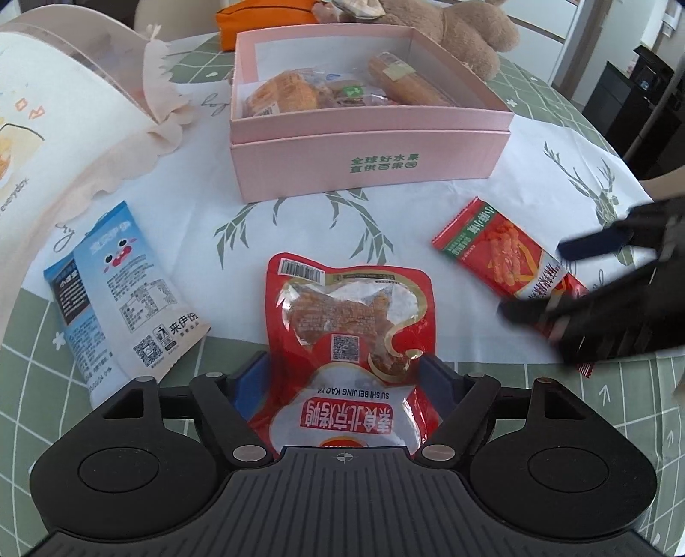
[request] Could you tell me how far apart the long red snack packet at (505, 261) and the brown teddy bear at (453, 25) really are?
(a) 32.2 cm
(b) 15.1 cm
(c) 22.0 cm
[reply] a
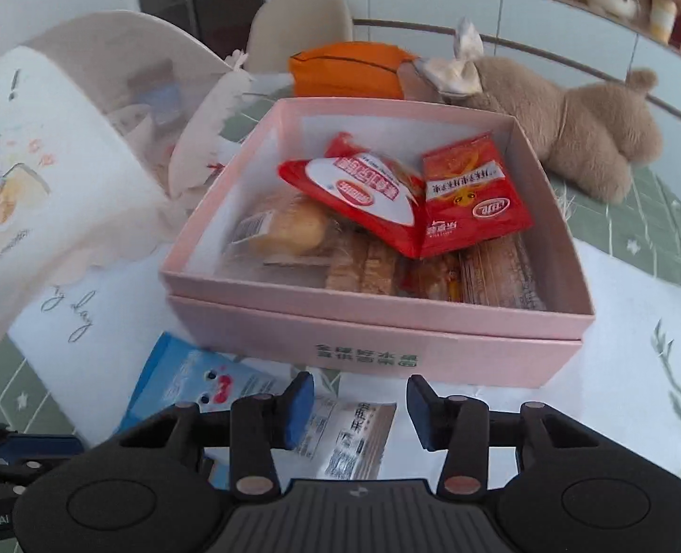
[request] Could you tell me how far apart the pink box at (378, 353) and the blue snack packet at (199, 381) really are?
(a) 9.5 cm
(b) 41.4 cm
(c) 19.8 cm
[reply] a
